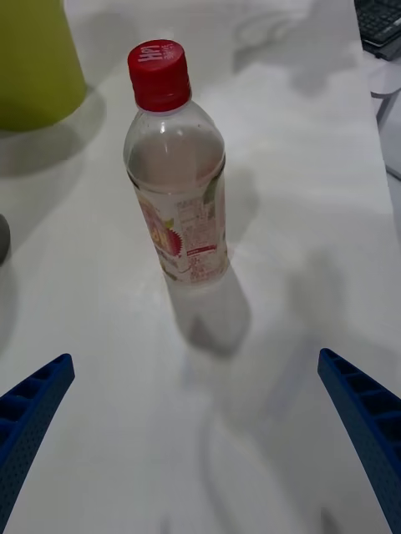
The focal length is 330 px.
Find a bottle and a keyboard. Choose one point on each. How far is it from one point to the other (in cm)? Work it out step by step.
Bottle: at (175, 160), depth ≈ 19.6 cm
Keyboard: at (375, 22), depth ≈ 80.8 cm
Gap in the image plane ≈ 70.8 cm
Depth gap = 80.8 - 19.6 = 61.2 cm
Distance = √(gap in the image plane² + depth gap²) = √(70.8² + 61.2²) = 93.6 cm
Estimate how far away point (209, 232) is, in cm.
26.0
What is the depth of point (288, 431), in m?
0.261
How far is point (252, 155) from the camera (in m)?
0.418
